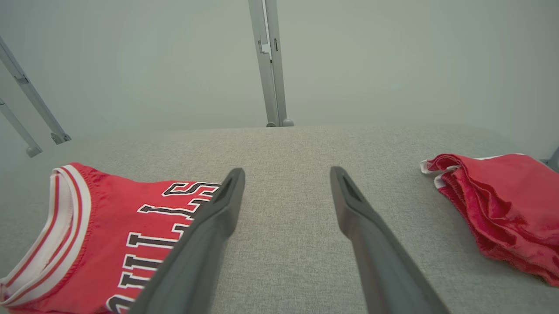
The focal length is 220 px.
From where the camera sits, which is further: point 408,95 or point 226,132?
point 408,95

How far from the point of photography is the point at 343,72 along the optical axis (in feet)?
2.162

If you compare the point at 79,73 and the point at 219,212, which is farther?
the point at 79,73

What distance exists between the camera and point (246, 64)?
0.680 metres

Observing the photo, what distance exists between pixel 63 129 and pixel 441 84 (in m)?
1.534

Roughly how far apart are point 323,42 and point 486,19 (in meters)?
0.418

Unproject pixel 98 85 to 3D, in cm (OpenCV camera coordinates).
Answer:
(-69.4, -27.7, 80.3)

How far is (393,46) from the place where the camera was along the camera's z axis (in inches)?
23.45

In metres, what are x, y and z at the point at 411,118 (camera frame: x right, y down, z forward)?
(0.437, -0.129, 0.704)

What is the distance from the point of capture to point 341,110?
72.9 centimetres

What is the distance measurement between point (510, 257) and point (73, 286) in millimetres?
383

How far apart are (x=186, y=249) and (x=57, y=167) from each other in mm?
559

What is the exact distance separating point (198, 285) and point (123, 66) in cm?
93.7

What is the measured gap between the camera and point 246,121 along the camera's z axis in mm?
798

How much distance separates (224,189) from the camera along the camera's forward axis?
0.311ft

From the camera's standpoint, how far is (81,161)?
0.426 m

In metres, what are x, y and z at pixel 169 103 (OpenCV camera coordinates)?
(-0.411, -0.203, 0.803)

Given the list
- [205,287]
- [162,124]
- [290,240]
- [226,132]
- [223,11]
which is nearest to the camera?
[205,287]

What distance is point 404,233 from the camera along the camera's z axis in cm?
22.3

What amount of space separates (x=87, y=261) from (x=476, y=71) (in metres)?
0.918

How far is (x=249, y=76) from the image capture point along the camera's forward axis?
702mm

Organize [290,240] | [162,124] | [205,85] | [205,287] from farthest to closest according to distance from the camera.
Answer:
[162,124] → [205,85] → [290,240] → [205,287]

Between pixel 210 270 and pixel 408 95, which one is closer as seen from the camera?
pixel 210 270
